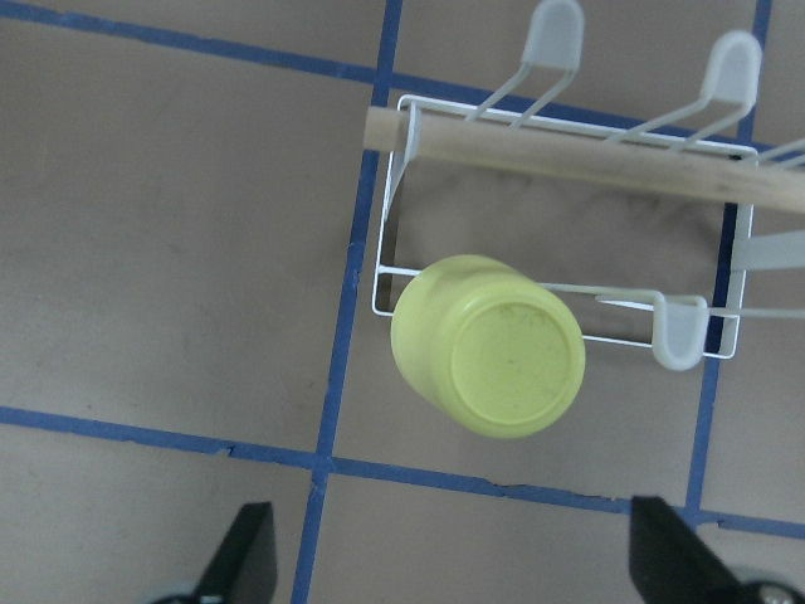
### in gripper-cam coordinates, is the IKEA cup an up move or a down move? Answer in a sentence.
To point straight at the IKEA cup, the robot's hand shifts in its camera picture up.

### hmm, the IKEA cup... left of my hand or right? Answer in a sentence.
Measured against the claw, the IKEA cup lies right.

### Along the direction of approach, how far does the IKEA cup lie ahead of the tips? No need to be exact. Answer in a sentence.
In the pointing direction, the distance still to close between the jaws and the IKEA cup is 2 in.

